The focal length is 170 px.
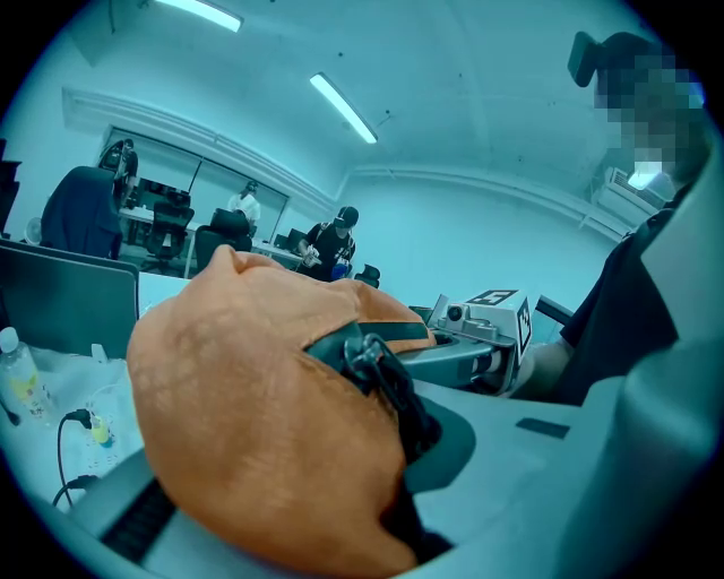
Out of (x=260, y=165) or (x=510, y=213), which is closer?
(x=510, y=213)

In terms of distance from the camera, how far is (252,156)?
1915 mm

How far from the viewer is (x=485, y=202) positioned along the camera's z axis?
1811mm

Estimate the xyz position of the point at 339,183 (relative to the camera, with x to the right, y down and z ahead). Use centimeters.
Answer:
(-42.5, -208.0, 305.1)

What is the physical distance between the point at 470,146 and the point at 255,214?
3.084 meters

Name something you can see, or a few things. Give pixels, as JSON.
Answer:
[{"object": "orange fabric", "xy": [261, 420]}]

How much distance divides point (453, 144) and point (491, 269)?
1846mm

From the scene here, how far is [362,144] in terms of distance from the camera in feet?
8.032

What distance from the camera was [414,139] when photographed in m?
2.055

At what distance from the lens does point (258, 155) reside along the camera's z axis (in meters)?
1.890

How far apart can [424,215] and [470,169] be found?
91.7 cm

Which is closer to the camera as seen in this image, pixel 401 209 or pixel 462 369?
pixel 462 369

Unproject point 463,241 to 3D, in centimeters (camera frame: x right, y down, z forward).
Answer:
(129.3, -60.5, 194.7)

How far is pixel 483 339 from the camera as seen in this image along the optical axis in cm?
14.8

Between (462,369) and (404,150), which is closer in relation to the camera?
(462,369)

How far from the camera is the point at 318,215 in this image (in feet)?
11.222

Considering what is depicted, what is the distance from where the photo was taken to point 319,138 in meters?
2.371

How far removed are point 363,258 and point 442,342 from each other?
257.7 cm
